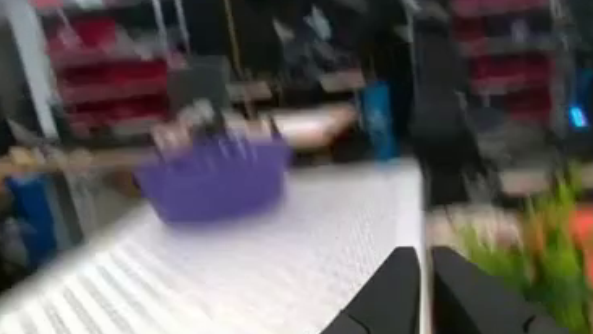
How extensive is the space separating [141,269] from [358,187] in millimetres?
181

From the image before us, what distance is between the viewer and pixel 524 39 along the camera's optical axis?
12.981ft

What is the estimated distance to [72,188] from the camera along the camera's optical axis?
3412 millimetres

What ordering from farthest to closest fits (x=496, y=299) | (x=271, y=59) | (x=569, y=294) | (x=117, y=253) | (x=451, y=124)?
1. (x=271, y=59)
2. (x=451, y=124)
3. (x=117, y=253)
4. (x=569, y=294)
5. (x=496, y=299)

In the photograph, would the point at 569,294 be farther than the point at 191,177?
No

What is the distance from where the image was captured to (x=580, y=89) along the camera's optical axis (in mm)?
3793

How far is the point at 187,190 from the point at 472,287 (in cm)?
32.4

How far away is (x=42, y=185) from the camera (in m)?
3.196

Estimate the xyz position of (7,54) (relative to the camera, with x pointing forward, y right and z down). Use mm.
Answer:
(4722, -2334, -918)

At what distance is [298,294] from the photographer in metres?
0.268

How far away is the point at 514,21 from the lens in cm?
396.5

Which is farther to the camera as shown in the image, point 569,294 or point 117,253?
point 117,253

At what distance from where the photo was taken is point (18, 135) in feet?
9.390

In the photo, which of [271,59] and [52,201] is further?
[271,59]

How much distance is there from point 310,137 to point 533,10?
8.809ft

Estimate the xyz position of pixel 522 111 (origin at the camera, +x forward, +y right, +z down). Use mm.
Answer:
(3989, 1806, -451)

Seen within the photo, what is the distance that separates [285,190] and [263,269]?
6.36 inches

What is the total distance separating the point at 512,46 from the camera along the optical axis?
3987 millimetres

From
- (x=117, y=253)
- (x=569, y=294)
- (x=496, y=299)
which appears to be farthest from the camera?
(x=117, y=253)

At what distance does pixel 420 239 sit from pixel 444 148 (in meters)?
0.446

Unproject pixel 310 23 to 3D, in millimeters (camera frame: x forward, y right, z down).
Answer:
(435, 13, -117)

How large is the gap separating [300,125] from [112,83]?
2.729m

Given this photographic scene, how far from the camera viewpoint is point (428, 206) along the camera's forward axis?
0.763 metres
